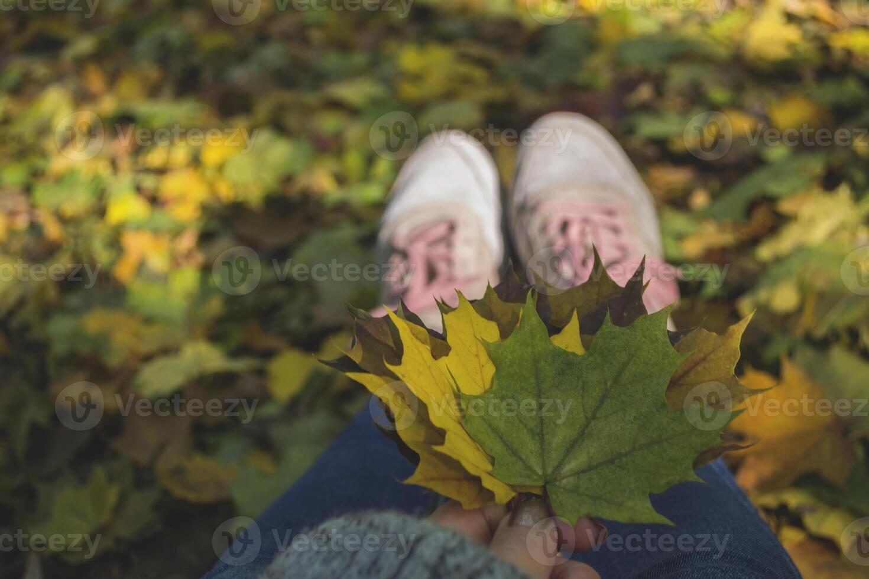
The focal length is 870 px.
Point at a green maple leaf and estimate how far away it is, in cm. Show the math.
Location: (587, 419)
Opposite edges: (462, 397), (695, 458)
Size in pixels = sqrt((695 - 462)**2 + (458 - 397)**2) = 241 px
Actual size ~ 12.6 cm
Distance from the camera = focal length * actual size / size in pixels = 870 * 12.6 / 241 = 45.5 cm
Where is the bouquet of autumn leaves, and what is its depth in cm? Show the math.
Location: (550, 395)
Opposite edges: (331, 364), (738, 405)
Size in pixels = sqrt((738 - 331)**2 + (405 - 364)**2) = 409 px
Actual size ~ 21.6 cm
Distance from the camera = focal length * actual size / size in pixels = 870 * 21.6 / 409 = 45.9 cm
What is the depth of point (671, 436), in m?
0.451
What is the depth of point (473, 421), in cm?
45.6
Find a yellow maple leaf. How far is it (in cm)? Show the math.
Location: (443, 406)
Opposite edges: (389, 311), (499, 501)
Size in pixels = sqrt((499 - 389)**2 + (501 - 311)**2) = 220 px
Actual size ~ 11.7 cm
Distance from the camera = focal length * actual size / size in pixels = 870 * 11.7 / 220 = 46.3 cm
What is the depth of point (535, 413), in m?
0.461
